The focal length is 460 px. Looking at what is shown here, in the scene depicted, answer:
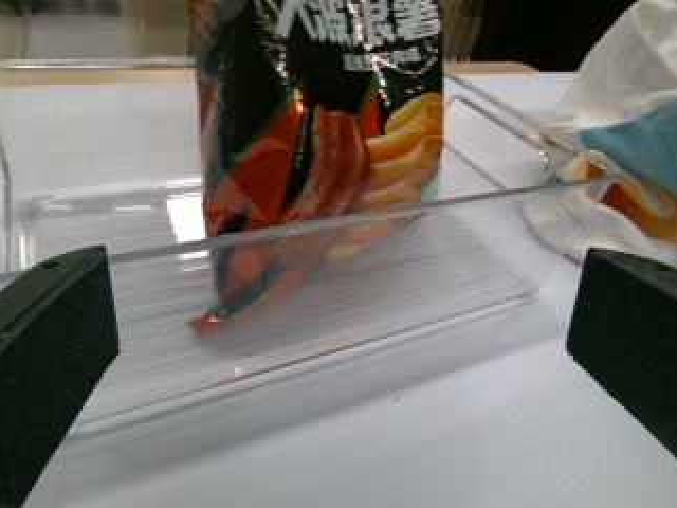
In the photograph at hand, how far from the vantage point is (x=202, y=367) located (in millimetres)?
188

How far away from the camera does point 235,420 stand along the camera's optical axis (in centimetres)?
18.1

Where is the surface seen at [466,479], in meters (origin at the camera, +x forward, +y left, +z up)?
(0.181, -0.049, -0.087)

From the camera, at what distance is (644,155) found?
11.07 inches

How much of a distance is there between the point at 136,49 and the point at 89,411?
162.2 cm

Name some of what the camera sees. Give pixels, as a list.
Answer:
- chip bag (318, 136)

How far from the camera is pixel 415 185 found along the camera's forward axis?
217 mm

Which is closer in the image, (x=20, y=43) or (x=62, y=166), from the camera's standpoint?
(x=62, y=166)

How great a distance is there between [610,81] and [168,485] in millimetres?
358

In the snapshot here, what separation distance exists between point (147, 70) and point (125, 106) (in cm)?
2.4

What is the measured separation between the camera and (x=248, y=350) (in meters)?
0.196

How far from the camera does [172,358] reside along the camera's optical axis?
0.591 ft

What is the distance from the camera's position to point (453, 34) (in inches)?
72.48

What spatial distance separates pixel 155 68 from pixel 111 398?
16.9 centimetres

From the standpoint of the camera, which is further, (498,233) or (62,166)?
(62,166)

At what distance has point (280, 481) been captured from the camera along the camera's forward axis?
0.547 ft

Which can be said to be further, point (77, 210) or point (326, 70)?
point (77, 210)

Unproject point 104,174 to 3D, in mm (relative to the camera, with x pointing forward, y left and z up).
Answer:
(270, 144, 49)
